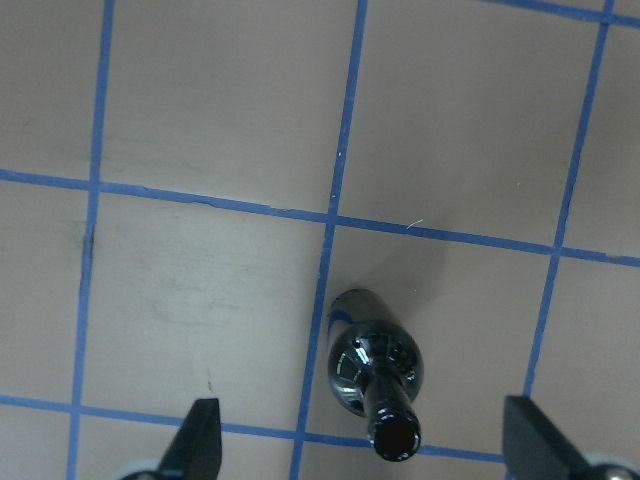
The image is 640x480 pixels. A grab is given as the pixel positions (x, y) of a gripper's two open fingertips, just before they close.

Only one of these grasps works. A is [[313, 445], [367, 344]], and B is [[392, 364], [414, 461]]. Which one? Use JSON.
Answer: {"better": "B", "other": "misses"}

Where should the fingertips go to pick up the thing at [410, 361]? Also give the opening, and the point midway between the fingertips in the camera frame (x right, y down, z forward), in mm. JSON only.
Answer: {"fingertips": [[351, 451], [438, 392]], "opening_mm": 73, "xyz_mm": [48, 125, 316]}

